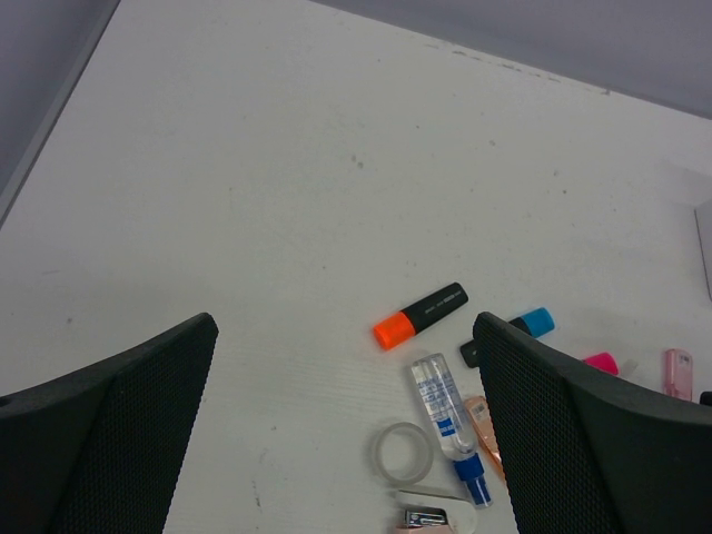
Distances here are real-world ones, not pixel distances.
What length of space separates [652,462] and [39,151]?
51.3cm

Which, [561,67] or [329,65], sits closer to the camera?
[329,65]

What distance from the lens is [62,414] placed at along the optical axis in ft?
0.251

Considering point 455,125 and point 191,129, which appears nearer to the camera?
point 191,129

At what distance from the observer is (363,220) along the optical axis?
45.7 centimetres

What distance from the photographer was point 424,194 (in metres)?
0.488

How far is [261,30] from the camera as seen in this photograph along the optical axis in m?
0.528

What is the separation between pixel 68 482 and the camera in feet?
0.254

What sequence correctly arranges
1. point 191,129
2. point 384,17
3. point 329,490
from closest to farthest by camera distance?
point 329,490 → point 191,129 → point 384,17

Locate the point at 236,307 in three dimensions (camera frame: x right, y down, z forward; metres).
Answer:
(-0.115, 0.034, 0.393)

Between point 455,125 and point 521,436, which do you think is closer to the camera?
point 521,436

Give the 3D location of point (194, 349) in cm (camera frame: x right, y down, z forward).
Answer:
(-5.1, 2.4, 13.1)

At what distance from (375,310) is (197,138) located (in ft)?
0.846

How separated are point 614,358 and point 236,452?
0.392 meters

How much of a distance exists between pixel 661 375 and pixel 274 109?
0.518 meters

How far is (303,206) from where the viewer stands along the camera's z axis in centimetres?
44.8

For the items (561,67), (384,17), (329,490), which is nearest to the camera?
(329,490)

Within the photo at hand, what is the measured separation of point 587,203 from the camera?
539mm

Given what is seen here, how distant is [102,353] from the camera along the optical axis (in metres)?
0.354

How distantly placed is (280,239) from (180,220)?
0.096 meters

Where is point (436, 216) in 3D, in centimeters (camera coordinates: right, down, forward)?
(8.2, -6.0, 48.1)

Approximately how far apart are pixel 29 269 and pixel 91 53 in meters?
0.253

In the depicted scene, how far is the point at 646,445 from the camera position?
0.216ft
